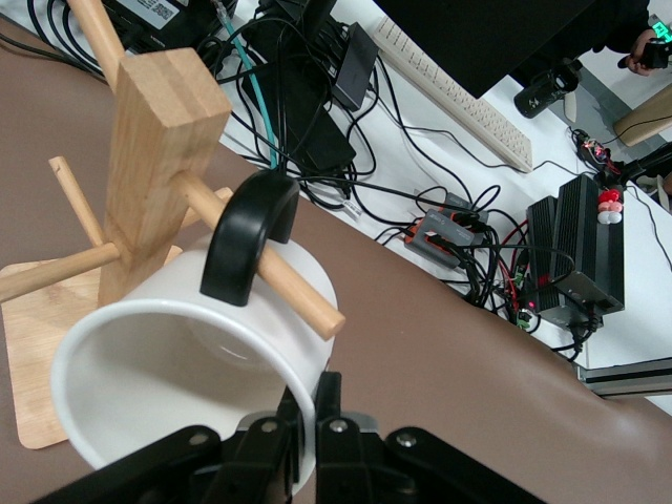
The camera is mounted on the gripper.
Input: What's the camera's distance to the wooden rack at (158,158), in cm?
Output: Depth: 12.6 centimetres.
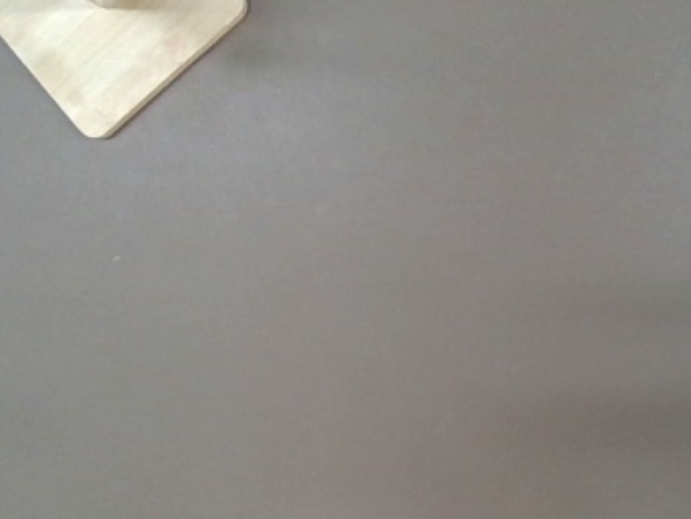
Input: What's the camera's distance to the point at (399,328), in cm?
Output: Depth: 61.6 centimetres.
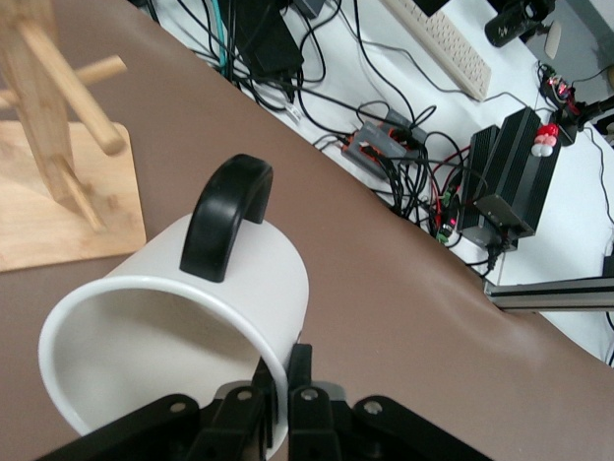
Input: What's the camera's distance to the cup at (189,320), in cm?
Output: Depth: 21.1 centimetres.
